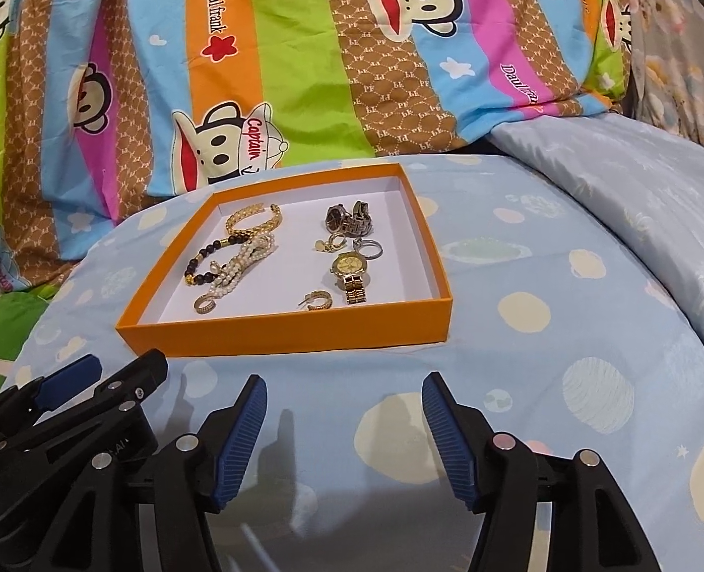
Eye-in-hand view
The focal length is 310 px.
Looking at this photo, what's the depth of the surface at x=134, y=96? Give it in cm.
44.5 centimetres.
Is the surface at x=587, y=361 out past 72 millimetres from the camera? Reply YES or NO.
YES.
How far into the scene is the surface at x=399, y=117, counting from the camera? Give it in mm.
449 millimetres.
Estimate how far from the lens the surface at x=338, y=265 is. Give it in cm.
20.9 centimetres.
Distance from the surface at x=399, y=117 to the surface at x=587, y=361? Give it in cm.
44.6 centimetres.
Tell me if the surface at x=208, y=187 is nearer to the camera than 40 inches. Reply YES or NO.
YES.
